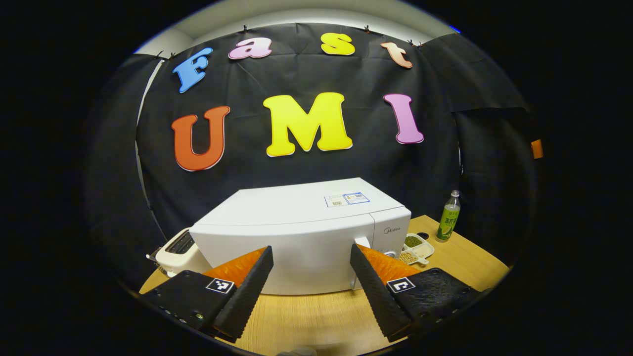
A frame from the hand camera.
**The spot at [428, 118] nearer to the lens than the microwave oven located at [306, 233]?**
no

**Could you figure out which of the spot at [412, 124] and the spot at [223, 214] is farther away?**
the spot at [412, 124]

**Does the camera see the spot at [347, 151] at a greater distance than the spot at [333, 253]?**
yes

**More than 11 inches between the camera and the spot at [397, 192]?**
yes

